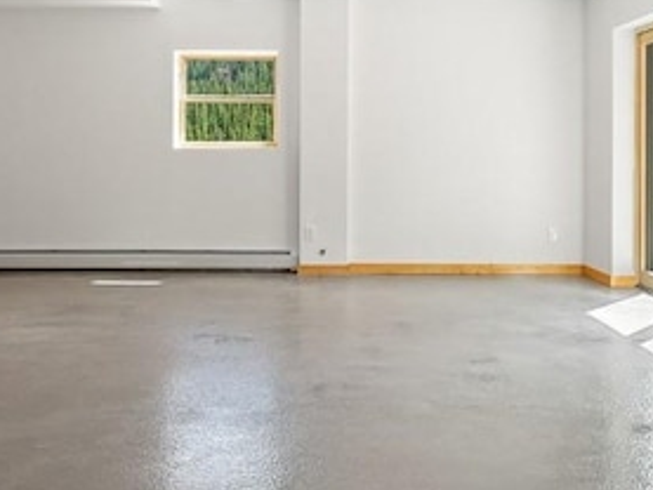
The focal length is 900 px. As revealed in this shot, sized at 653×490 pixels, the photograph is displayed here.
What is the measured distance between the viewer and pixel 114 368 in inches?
176

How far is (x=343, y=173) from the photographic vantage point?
7.86 meters

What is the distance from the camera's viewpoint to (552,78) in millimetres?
7884

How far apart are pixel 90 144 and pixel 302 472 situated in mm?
5684

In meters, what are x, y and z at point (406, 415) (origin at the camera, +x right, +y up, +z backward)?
(0.32, -0.68, -3.68)

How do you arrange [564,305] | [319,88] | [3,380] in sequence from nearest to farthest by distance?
1. [3,380]
2. [564,305]
3. [319,88]

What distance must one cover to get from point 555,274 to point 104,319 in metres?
4.05

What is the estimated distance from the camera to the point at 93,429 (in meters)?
3.50

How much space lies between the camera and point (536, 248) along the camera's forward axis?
8.02 meters

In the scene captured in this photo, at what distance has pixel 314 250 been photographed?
7.95 meters

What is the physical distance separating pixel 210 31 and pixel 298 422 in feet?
17.1

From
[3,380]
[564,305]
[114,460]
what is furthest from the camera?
[564,305]

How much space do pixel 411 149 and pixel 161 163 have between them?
2.25m

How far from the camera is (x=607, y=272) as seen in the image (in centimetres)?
738

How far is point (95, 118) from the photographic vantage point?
26.4 ft

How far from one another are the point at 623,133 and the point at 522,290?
5.00ft

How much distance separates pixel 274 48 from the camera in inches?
315

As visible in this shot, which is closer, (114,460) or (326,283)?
(114,460)

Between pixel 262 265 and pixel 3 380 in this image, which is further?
pixel 262 265

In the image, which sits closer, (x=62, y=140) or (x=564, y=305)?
(x=564, y=305)

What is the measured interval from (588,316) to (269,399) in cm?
282

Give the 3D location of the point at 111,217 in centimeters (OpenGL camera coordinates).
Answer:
(-193, 25, -811)

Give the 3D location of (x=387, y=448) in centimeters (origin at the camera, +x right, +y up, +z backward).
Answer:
(22, -72, -328)
